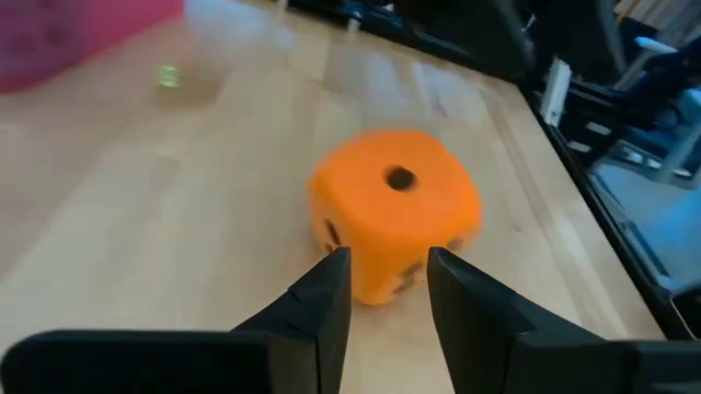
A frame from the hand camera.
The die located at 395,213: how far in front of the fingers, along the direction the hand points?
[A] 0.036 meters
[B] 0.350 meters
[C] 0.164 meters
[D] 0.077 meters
D
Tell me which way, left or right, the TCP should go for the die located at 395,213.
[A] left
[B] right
B
